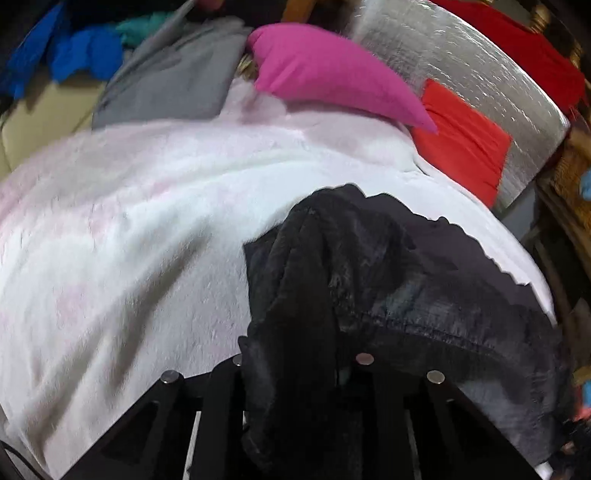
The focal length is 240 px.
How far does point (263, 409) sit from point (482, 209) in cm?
70.6

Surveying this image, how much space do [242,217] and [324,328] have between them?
0.142 meters

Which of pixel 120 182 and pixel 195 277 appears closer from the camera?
pixel 195 277

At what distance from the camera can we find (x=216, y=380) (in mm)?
69

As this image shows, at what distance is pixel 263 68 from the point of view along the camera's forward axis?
0.301 m

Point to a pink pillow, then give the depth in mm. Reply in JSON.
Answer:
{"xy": [329, 72], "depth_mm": 309}

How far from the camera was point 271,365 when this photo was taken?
3.27 inches

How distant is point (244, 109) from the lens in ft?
1.402

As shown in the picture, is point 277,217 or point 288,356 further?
point 277,217

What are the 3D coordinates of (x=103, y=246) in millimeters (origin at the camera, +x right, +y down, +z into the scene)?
(-165, 2, 151)

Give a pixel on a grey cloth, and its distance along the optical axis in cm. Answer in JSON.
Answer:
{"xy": [173, 80], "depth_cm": 32.7}

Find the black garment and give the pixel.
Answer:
(376, 268)

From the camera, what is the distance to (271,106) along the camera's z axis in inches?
16.73

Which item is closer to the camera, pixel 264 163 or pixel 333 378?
pixel 333 378

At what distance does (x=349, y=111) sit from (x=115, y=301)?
49.0 centimetres

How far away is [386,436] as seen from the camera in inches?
1.66

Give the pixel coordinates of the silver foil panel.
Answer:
(452, 69)

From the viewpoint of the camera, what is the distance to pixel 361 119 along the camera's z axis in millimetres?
427

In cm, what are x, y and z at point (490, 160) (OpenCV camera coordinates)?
(68.1, -29.8, 58.0)

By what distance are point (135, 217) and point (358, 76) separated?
389 millimetres

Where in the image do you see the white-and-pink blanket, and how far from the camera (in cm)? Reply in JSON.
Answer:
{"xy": [127, 241], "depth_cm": 16.2}

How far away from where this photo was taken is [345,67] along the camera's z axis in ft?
1.016

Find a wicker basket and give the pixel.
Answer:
(574, 183)
